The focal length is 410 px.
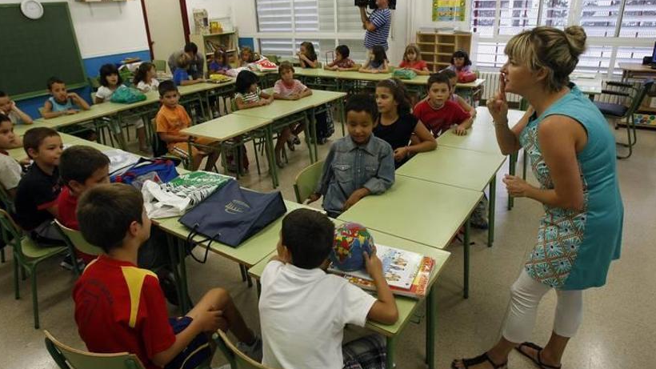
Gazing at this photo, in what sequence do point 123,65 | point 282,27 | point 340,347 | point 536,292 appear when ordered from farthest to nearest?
point 282,27 > point 123,65 > point 536,292 > point 340,347

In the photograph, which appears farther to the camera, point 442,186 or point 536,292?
point 442,186

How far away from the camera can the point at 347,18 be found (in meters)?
7.89

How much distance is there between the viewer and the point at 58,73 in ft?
21.3

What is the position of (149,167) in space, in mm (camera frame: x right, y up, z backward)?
(-1075, 101, -2504)

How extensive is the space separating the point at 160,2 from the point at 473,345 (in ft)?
26.7

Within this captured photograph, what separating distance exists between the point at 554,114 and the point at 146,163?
2229 mm

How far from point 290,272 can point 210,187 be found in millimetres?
1059

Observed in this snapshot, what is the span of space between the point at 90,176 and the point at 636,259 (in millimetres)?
3436

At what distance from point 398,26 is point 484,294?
5894mm

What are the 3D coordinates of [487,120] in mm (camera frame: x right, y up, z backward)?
(1402, 562, -3614)

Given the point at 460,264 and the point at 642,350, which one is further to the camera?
the point at 460,264

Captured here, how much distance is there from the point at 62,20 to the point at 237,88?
153 inches

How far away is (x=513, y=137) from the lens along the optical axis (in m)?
1.89

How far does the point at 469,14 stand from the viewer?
672cm

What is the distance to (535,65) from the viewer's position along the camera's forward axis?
4.53ft

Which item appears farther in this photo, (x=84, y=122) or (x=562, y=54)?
(x=84, y=122)

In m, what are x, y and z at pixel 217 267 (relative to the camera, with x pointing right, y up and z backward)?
(-0.78, -0.59, -2.95)

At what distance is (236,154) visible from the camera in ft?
14.5

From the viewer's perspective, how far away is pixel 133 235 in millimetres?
1438

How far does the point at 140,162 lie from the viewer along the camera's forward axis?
104 inches

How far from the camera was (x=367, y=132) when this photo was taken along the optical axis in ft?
7.58

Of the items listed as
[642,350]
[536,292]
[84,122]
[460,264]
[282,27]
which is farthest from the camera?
[282,27]
